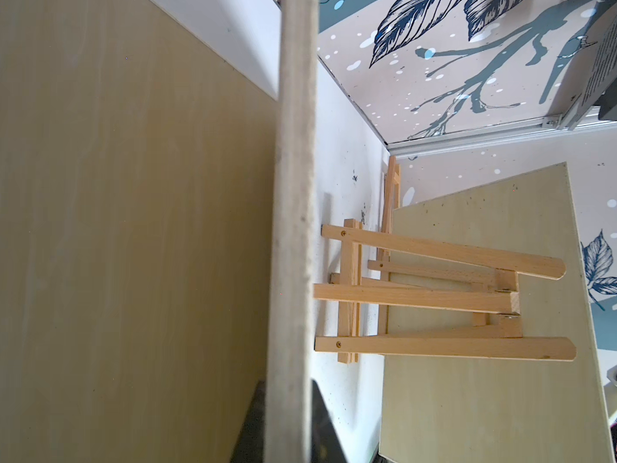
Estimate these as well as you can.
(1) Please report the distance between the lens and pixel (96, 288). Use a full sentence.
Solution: Seen from the camera, pixel (96, 288) lies at a depth of 15.9 centimeters.
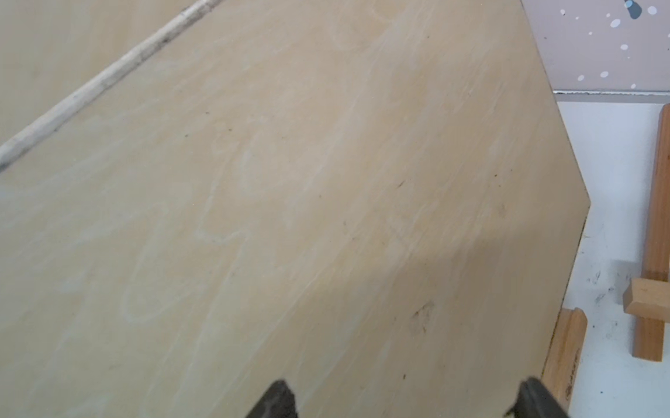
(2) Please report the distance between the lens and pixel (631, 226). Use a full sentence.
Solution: Seen from the camera, pixel (631, 226) lies at a depth of 36.1 centimeters.
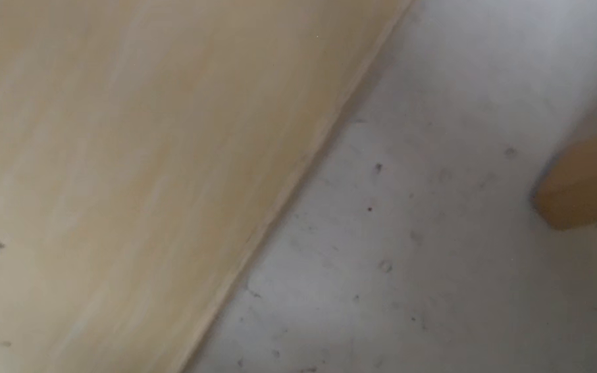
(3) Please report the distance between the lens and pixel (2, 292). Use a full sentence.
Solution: Seen from the camera, pixel (2, 292) lies at a depth of 8.9 centimeters.
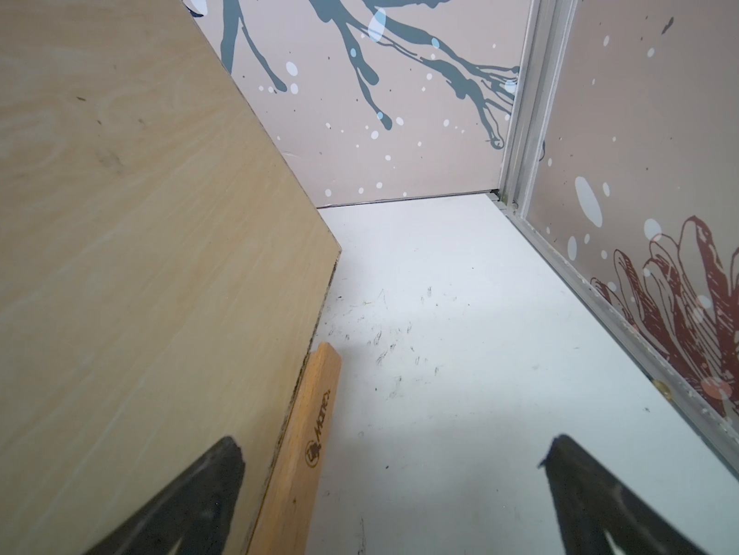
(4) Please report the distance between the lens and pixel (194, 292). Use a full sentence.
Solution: Seen from the camera, pixel (194, 292) lies at a depth of 13.6 centimeters.
